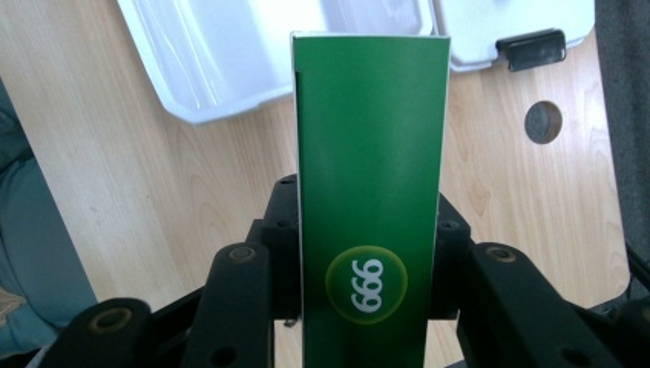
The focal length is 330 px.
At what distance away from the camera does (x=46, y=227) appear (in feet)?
1.309

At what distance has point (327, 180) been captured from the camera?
6.9 centimetres

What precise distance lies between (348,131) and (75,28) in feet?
1.124

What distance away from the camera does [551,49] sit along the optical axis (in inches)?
12.69

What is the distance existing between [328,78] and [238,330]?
47 millimetres

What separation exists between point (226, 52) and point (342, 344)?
30.1 centimetres

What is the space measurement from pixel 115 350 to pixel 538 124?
440 millimetres

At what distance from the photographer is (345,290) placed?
75 millimetres

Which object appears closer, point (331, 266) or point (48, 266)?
point (331, 266)

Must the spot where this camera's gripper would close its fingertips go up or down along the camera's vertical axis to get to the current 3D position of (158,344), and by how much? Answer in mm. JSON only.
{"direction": "down", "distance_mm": 23}

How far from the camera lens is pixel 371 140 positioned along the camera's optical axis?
6.7 cm

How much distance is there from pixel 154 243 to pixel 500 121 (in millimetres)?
386

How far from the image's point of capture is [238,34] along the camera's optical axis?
0.312 metres

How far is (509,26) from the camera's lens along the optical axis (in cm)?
32.4

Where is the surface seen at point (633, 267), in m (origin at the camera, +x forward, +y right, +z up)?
(1.077, 1.011, -0.269)

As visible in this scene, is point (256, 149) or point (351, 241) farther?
point (256, 149)

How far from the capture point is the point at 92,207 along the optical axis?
312 millimetres

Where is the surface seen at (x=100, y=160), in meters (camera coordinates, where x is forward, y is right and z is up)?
(0.308, -0.208, 0.023)

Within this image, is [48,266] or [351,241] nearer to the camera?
[351,241]

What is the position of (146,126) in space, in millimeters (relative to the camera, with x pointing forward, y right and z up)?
(311, -166, 55)

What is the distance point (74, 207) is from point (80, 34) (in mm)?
157

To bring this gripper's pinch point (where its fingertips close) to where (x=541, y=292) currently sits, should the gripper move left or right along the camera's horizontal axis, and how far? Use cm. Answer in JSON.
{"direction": "right", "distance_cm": 3.2}

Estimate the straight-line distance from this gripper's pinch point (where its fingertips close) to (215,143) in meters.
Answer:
0.244

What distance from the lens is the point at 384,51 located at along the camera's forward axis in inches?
2.47

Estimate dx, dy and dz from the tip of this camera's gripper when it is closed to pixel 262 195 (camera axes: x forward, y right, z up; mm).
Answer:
(224, -70, -2)

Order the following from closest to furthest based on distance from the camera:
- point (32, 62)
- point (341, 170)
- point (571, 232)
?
1. point (341, 170)
2. point (32, 62)
3. point (571, 232)

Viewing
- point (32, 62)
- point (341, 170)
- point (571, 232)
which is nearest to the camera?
point (341, 170)
